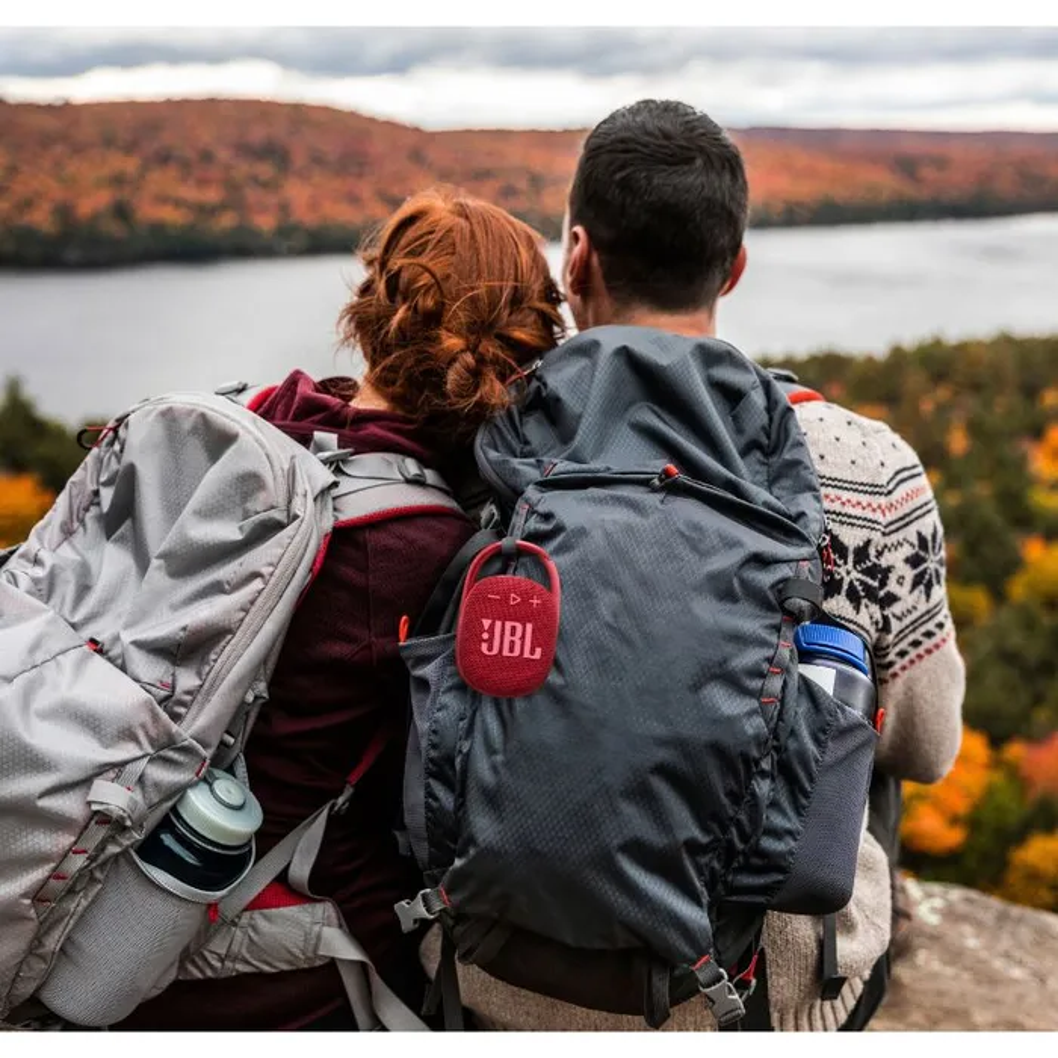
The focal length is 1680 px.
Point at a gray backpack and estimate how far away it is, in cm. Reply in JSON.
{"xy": [634, 689], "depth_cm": 134.7}
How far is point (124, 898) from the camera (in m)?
1.424
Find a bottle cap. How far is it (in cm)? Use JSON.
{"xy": [221, 809], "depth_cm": 144.4}
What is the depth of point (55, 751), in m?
1.385
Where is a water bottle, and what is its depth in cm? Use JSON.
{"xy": [156, 906], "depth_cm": 143.2}
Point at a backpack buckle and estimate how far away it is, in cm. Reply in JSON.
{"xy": [720, 993], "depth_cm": 139.8}
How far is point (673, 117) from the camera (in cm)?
158.2
